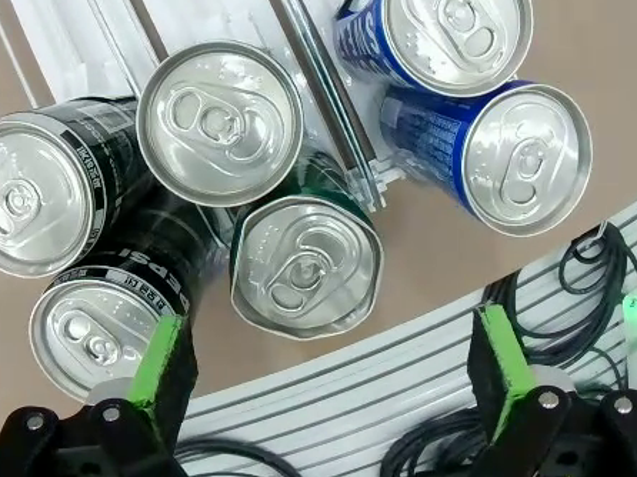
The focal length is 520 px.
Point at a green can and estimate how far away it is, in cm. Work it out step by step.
Pixel: (304, 249)
Edge pixels: (244, 319), (361, 207)
Size in the image = √((361 − 244)² + (319 − 207)²) = 162 px
Real size ≈ 5.3 cm
Depth = focal length × real size / size in the image = 520 × 5.3 / 162 = 17.0 cm
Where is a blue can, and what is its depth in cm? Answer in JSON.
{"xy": [507, 152], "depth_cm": 15.3}
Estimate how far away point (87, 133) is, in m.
0.168
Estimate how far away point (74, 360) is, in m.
0.171
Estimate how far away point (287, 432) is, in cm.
50.5
